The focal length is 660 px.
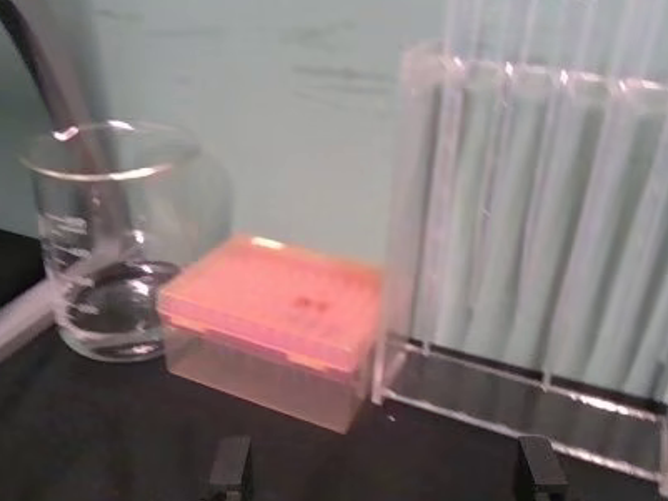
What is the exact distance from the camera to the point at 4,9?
1.112ft

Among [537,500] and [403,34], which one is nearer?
[537,500]

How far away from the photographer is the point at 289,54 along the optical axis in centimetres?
36.7

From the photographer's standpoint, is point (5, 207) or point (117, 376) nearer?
point (117, 376)

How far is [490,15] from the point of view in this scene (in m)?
0.31

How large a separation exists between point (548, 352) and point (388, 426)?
0.345 feet

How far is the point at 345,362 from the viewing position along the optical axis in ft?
1.04

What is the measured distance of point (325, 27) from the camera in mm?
351

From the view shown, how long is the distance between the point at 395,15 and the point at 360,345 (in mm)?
168

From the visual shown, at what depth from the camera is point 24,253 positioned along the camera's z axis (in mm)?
489

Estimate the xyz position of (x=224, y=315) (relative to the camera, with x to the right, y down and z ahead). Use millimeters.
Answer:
(-57, 34, 344)

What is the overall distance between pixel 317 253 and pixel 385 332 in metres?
0.07

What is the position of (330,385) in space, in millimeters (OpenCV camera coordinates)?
(-1, 67, 327)

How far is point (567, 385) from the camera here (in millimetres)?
374

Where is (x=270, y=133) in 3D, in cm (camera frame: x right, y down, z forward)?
(-3.8, -7.0, 39.4)

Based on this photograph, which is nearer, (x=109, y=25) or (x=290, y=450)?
(x=290, y=450)

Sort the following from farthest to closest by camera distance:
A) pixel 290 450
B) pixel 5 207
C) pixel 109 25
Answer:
1. pixel 5 207
2. pixel 109 25
3. pixel 290 450

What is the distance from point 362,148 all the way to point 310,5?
8.2 cm

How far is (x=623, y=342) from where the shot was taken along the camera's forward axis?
1.171ft

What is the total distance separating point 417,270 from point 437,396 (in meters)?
0.07

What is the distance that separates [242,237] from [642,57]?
0.24 m

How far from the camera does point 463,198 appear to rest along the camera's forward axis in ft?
1.17

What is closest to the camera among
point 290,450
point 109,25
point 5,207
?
point 290,450
